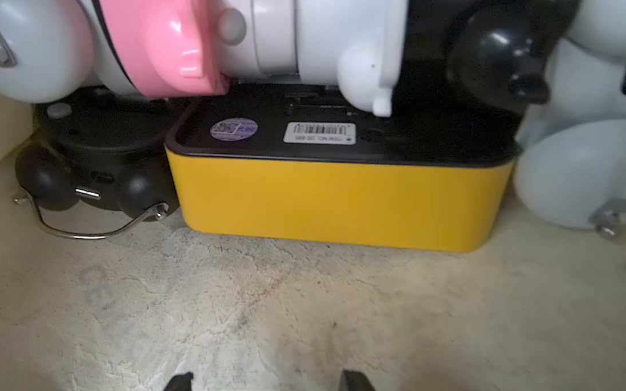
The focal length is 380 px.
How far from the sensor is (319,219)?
15.2 cm

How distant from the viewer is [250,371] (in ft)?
0.464

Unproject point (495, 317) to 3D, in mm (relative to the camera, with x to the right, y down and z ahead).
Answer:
(64, 40, 149)

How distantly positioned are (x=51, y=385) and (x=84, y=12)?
125 millimetres

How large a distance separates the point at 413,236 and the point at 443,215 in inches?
0.55

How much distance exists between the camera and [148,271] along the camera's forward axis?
0.163 metres

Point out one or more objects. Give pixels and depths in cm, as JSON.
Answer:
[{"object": "small black clock", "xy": [93, 157], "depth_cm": 15.3}, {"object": "yellow box clock", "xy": [336, 193], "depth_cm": 14.3}]

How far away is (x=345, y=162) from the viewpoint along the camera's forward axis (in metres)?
0.134

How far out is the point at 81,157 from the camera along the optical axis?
154 millimetres

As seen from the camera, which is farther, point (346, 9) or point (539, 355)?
point (539, 355)

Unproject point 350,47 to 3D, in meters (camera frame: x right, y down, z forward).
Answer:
(0.012, -0.045, 0.124)

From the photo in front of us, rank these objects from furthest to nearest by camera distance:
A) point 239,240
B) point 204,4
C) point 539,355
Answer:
1. point 239,240
2. point 539,355
3. point 204,4

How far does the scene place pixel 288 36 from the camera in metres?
0.123

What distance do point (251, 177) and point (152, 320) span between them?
6.8cm

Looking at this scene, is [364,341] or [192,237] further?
[192,237]

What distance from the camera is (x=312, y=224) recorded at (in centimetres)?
15.4

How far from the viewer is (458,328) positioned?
0.484 feet

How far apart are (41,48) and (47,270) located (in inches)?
3.88
